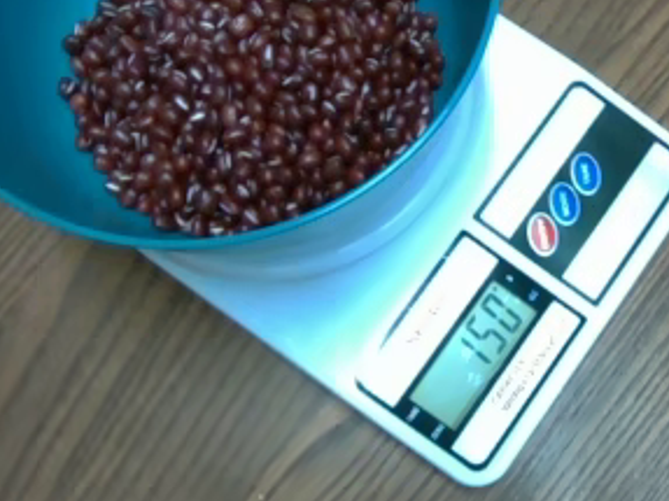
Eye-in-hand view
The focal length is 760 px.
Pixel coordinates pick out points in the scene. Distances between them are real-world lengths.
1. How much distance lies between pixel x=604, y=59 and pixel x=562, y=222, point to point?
8.1 centimetres
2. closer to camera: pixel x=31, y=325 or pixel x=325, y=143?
Pixel x=325, y=143
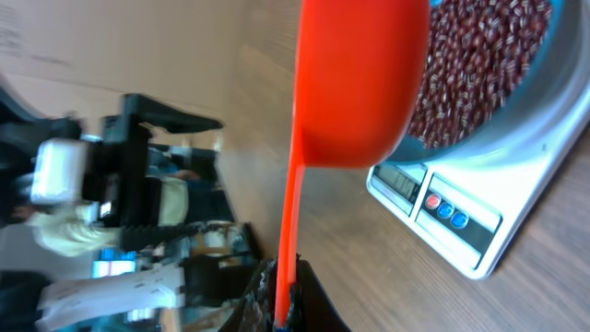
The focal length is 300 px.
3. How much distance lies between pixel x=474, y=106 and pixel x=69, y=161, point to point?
27.7 centimetres
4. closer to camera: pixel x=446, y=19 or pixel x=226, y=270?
Pixel x=446, y=19
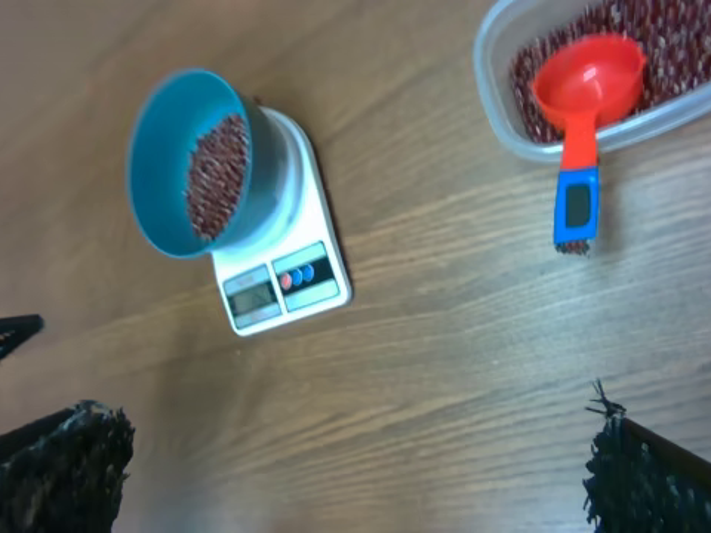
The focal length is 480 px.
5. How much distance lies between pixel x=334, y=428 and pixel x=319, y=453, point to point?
3.3 centimetres
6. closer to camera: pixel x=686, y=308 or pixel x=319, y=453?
Pixel x=686, y=308
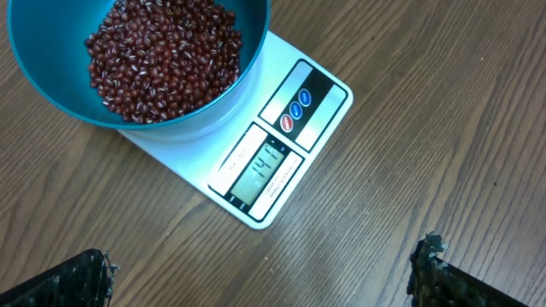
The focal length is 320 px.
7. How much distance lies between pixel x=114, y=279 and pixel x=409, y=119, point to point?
30.0 centimetres
